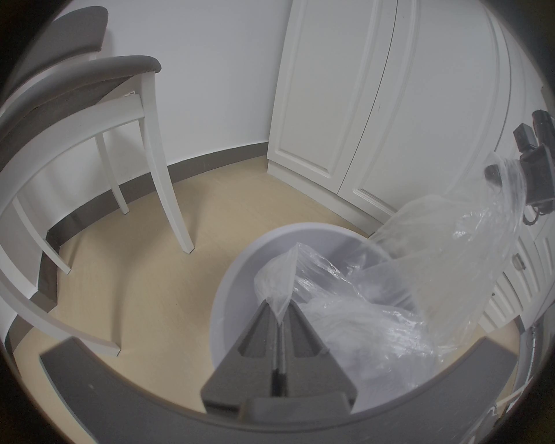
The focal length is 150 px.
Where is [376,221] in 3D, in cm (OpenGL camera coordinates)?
(38.2, 0.6, -51.0)

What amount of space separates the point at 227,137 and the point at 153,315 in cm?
81.0

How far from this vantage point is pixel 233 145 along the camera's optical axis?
77.0 cm

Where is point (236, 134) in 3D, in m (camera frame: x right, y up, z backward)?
(-0.227, 0.485, -0.737)

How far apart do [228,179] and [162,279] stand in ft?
1.721

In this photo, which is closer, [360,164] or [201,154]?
[360,164]

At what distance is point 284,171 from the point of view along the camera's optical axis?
2.351ft

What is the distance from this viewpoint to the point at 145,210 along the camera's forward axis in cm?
46.9

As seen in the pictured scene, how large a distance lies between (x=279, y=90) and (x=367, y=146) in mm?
424

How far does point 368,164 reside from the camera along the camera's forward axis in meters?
0.438

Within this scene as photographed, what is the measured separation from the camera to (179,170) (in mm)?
604

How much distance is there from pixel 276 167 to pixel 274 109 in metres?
0.279

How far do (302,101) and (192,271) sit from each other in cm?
68.1

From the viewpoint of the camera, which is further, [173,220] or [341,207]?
[341,207]

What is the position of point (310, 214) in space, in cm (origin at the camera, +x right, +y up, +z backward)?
(13.5, 3.3, -60.0)

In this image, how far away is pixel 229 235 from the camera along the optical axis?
0.460 m

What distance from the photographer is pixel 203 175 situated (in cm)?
70.4

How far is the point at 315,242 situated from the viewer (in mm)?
206

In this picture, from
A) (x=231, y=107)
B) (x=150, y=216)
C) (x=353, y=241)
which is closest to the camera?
(x=353, y=241)

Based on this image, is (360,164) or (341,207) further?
(341,207)

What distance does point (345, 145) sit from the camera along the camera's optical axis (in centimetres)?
46.1

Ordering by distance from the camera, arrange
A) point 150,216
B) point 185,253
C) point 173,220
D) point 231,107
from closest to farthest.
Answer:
point 173,220, point 185,253, point 150,216, point 231,107

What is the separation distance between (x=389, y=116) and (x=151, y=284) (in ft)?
2.671
